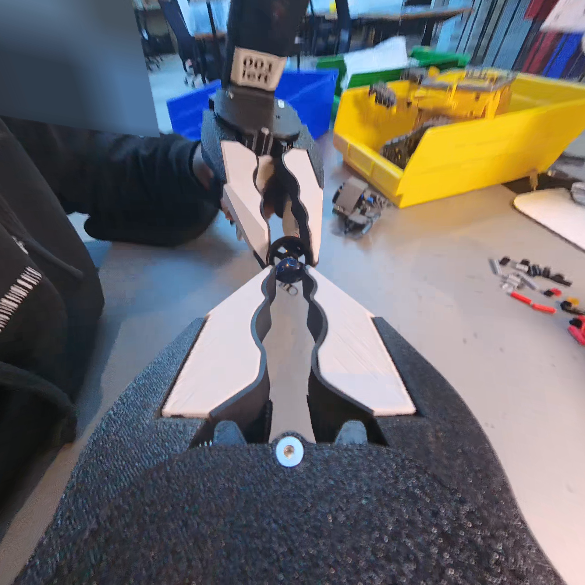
What's the difference between how far the point at [31, 150] is and how far the point at [34, 225] is from the camera? Answer in a sentence.
=> It's 1.6 inches deeper.
Looking at this photo, what's the depth of the point at [250, 549]? Answer in a sentence.
=> The depth is 1.6 inches.
Is the point at [365, 196] in front of the point at [98, 388], as seen from the camera? Reply YES or NO.
=> NO
what is distance of the point at [532, 192] to the camera
Tell me briefly.
=> About 14.1 inches.
From this vantage point, how far off is the point at [512, 168]? Tell me briefly.
=> 14.0 inches, roughly.
Checking: how far is the point at [250, 549] from the point at [512, 168]? Tell me briefly.
=> Close to 19.9 inches.
